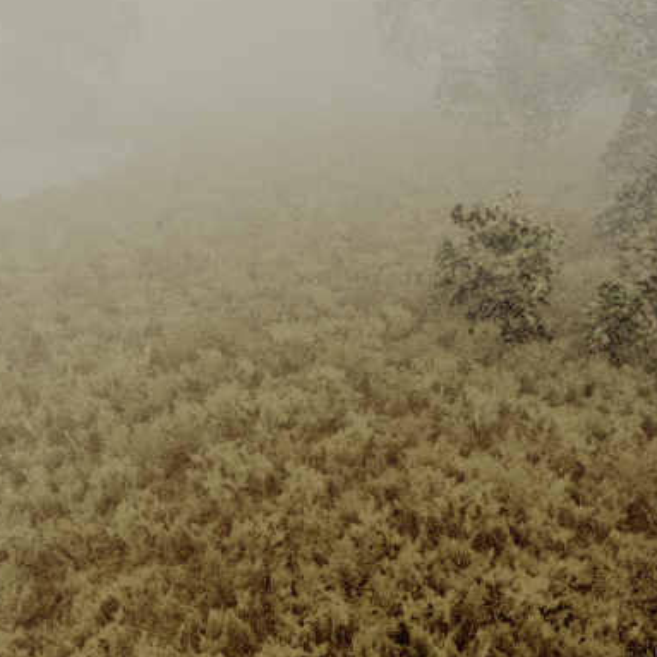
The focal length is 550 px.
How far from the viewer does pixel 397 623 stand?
4.63 m

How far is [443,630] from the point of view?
16.5 feet

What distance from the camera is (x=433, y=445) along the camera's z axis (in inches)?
288

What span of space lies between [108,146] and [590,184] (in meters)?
22.7

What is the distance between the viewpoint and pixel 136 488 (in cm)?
633

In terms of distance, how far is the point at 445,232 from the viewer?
13.3 m

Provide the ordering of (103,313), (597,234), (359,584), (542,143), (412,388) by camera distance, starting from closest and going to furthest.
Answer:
1. (359,584)
2. (412,388)
3. (103,313)
4. (597,234)
5. (542,143)

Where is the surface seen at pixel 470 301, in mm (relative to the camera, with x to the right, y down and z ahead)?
(2751, -529, 10452)

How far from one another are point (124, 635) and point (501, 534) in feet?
12.5

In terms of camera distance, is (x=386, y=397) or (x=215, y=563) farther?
(x=386, y=397)

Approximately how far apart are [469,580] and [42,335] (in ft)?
26.3

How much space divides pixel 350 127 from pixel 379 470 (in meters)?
25.1

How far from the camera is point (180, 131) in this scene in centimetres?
2852

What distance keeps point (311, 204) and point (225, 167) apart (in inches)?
230

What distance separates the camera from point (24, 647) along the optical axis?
5.05m

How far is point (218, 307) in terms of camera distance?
433 inches

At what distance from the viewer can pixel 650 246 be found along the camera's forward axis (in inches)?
309

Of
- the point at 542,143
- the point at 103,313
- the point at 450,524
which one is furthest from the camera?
the point at 542,143

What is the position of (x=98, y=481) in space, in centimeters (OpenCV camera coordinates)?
(-264, 176, 642)

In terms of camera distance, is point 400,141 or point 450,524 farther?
point 400,141

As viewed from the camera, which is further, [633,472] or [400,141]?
[400,141]

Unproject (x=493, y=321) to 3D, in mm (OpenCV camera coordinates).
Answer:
(2952, -125, 9693)

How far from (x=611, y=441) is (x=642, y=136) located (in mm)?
14391
